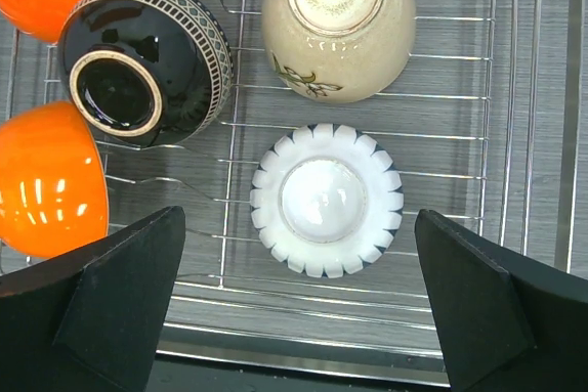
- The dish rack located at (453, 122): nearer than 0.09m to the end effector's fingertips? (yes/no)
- no
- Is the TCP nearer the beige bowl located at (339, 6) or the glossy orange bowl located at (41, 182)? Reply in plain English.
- The beige bowl.
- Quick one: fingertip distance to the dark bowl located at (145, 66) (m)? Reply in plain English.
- That's about 0.138m.
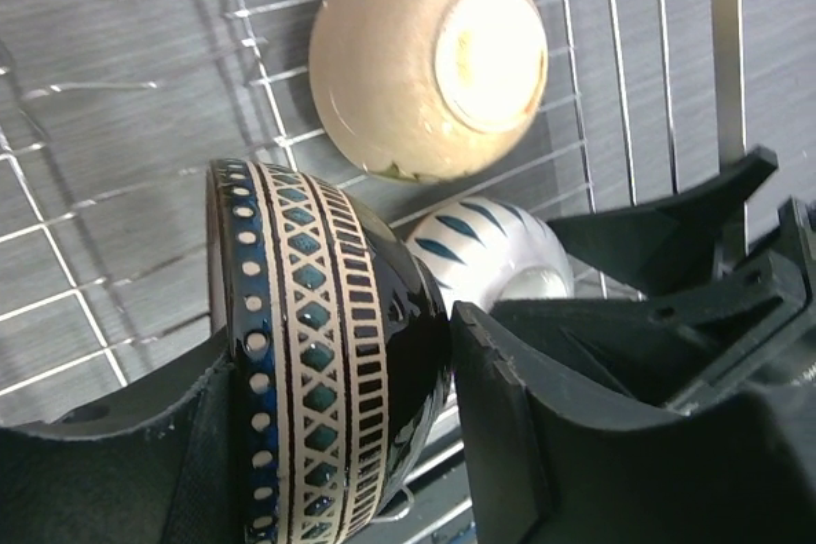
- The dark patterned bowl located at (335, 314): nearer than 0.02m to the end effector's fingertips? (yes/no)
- no
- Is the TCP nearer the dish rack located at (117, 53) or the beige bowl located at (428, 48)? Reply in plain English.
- The beige bowl.
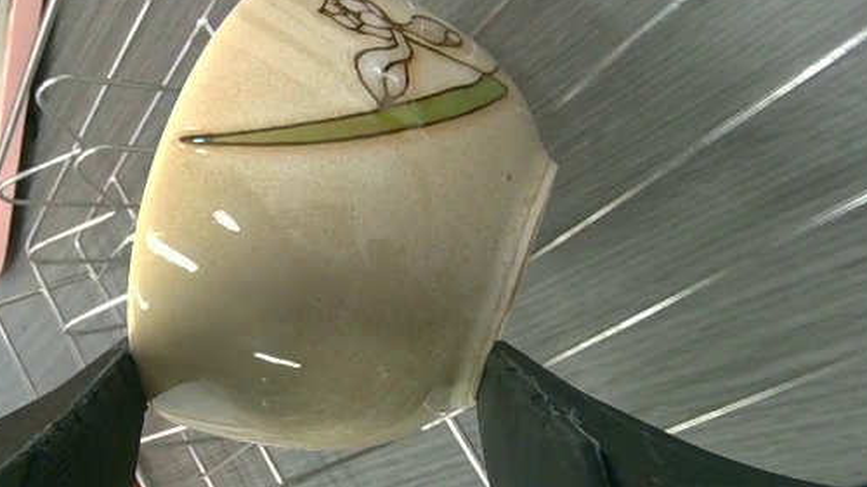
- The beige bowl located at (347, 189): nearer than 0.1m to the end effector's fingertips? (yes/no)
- yes
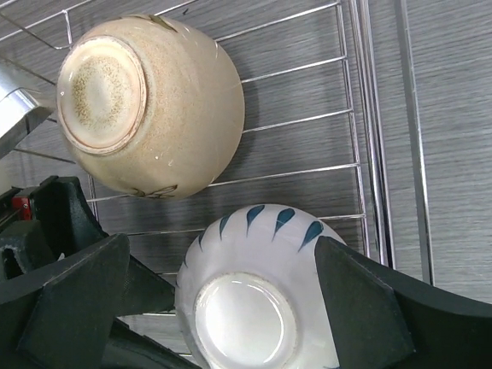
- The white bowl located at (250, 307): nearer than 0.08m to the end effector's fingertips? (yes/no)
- yes
